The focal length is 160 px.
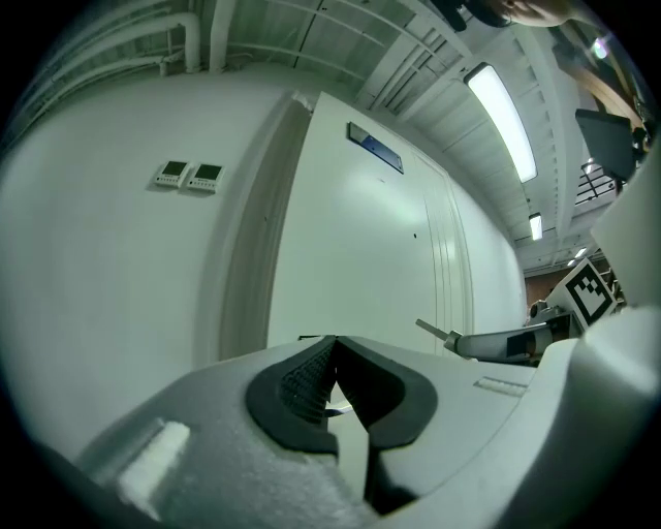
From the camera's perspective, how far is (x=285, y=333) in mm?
251

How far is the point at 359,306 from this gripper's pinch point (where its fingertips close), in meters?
0.236

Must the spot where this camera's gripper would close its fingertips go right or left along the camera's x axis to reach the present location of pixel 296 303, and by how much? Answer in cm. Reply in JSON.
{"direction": "left", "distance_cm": 7.0}

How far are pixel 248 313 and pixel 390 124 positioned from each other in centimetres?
120.9

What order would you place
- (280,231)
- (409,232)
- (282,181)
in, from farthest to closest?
(409,232)
(282,181)
(280,231)

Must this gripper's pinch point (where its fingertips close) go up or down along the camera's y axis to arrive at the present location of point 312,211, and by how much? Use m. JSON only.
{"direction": "up", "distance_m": 0.161}

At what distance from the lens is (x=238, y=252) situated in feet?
1.026

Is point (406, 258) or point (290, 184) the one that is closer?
point (290, 184)

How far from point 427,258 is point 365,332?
355 mm

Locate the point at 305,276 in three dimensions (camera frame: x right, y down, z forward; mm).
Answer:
(-49, 28, 290)

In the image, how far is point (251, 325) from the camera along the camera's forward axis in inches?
11.40

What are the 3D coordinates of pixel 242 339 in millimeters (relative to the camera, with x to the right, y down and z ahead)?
(-184, 162, 277)

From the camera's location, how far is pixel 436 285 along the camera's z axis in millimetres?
499

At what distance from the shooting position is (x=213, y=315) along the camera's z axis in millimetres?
267

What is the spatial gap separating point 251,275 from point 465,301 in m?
0.876

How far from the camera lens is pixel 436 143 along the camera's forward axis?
40.91 inches

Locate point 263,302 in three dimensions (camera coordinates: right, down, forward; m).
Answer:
(-0.122, 0.074, 0.264)

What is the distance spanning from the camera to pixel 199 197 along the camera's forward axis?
11.64 inches

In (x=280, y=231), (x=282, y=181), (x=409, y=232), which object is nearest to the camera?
(x=280, y=231)

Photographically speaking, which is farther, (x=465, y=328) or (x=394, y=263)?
(x=465, y=328)

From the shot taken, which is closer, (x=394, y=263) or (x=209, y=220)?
(x=209, y=220)

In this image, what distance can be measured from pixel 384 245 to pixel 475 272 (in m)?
0.769

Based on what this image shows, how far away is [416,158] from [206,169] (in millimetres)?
899

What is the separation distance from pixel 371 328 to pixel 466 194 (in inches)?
54.81

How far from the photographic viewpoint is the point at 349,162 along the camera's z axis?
1.348 feet

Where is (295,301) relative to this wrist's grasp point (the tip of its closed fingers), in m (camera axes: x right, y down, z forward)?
(-0.072, 0.019, 0.162)

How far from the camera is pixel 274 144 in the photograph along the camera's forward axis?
0.400m
